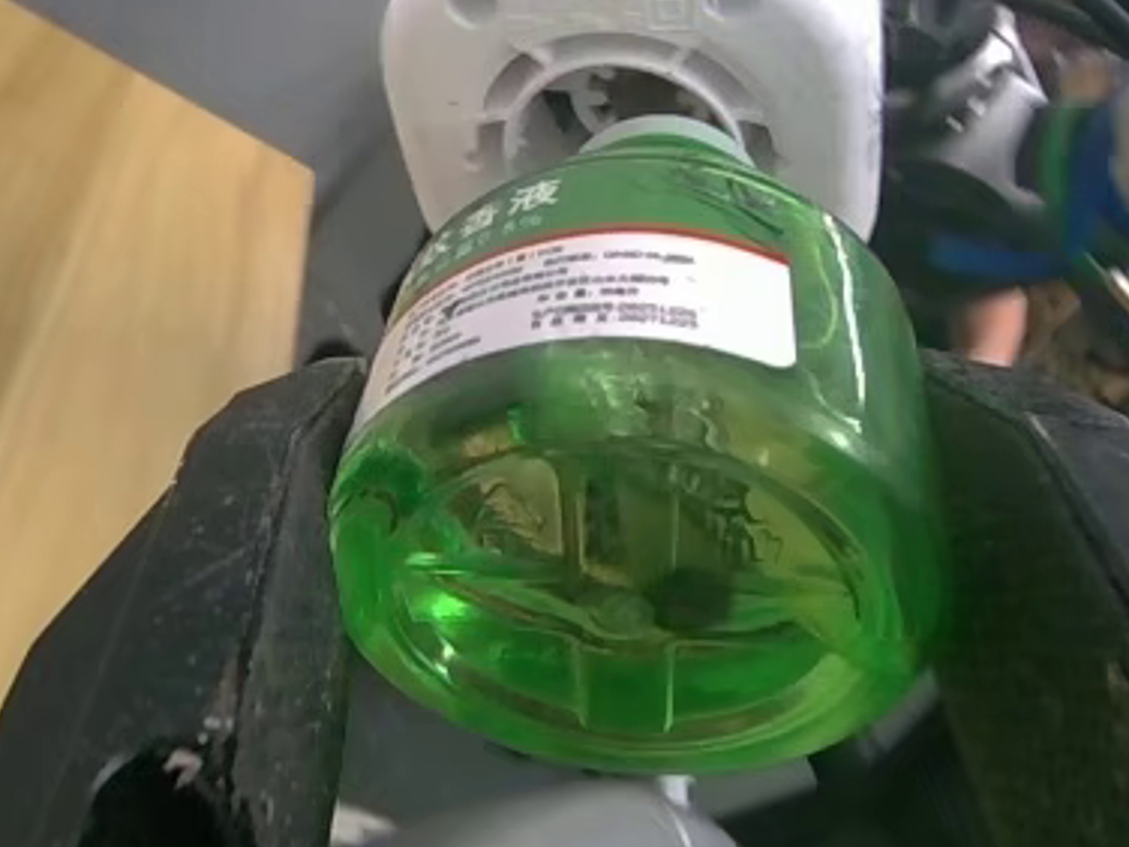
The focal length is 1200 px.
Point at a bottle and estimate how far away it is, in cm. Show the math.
Location: (635, 533)
Opposite edges: (337, 482), (922, 417)
Apparent span = sqrt((922 - 337)^2 + (482 - 417)^2) = 589 px
Physical span ≈ 3.9 cm
Depth = focal length * physical span / apparent span = 1200 * 3.9 / 589 = 7.9 cm
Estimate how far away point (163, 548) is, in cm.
6.8
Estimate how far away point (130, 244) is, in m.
0.501
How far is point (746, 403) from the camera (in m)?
0.072
